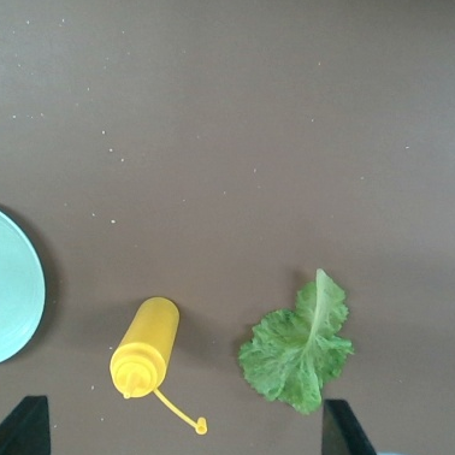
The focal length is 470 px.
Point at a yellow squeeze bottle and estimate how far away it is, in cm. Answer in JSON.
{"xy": [141, 358], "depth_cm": 38.0}
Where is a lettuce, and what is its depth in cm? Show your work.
Location: (296, 352)
Endpoints: (260, 393), (346, 307)
Apparent span = √((346 − 260)² + (393 − 307)²) = 122 px
Actual span ≈ 13.8 cm
Depth = focal length × actual span / apparent span = 470 × 13.8 / 122 = 53.2 cm
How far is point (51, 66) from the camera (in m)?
0.479
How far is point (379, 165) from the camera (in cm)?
48.2
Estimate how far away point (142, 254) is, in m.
0.513
